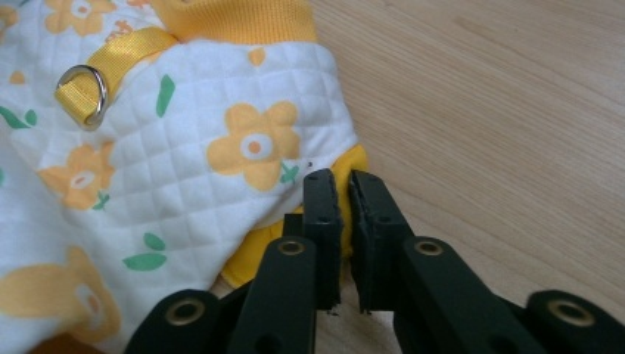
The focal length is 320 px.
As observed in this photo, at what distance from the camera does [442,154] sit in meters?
0.125

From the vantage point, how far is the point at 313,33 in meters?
0.102

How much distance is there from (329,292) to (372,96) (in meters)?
0.091

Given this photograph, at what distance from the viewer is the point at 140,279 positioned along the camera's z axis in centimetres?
8.3

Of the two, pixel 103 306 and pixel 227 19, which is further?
pixel 227 19

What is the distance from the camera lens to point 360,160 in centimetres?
9.6

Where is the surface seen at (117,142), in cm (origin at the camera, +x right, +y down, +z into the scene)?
(-6.7, -1.2, 11.0)

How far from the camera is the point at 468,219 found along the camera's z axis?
11.2 centimetres

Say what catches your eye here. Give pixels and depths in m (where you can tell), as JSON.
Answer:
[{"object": "shiny metal ring", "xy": [83, 96]}, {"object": "glossy yellow ribbon", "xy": [123, 50], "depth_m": 0.119}]

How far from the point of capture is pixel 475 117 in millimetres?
133

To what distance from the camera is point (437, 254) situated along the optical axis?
0.215 ft

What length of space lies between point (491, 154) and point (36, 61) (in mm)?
184

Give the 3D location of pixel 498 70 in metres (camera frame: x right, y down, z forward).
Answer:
(0.086, -0.049, 0.146)

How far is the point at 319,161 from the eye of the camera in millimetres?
91

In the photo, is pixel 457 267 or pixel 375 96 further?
pixel 375 96

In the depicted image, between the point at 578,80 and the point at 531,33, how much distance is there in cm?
3.3

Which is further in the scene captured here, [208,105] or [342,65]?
[342,65]

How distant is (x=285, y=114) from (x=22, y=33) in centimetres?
12.1
